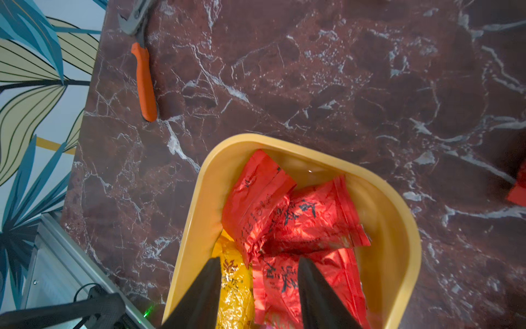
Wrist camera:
Taking its longest dimension, the red sachet at (262,186) measures about 8 centimeters.
The red sachet at (262,186) appears at a camera distance of 16 centimeters.
